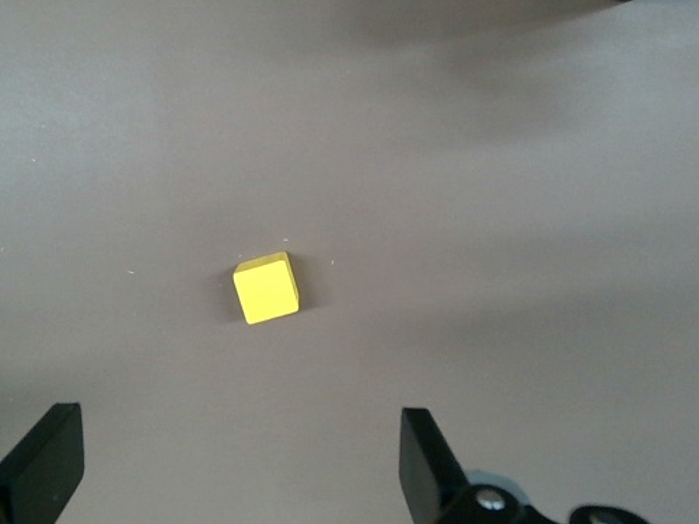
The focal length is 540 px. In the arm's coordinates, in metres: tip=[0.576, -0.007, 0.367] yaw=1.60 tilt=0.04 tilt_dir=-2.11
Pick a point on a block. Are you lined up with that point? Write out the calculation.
Block: at (266, 287)
Where the gripper would land: (280, 254)
Gap right in the image ≈ -0.012 m
Gap up in the image ≈ -0.027 m
Image right, in the arm's axes = (cos(yaw), sin(yaw)) = (cos(1.60), sin(1.60)) = (-0.029, 1.000)
Image up, in the arm's axes = (-sin(yaw), cos(yaw)) = (-1.000, -0.029)
Move = gap right × image right + gap up × image up = -0.012 × (-0.029, 1.000) + (-0.027) × (-1.000, -0.029) = (0.027, -0.011) m
New position = tip + move = (0.576, -0.007) + (0.027, -0.011) = (0.603, -0.018) m
Distance to move = √(0.027² + (-0.011)²) = 0.029 m
Lined up (within 0.02 m)? 0.029 ≥ 0.02, so no
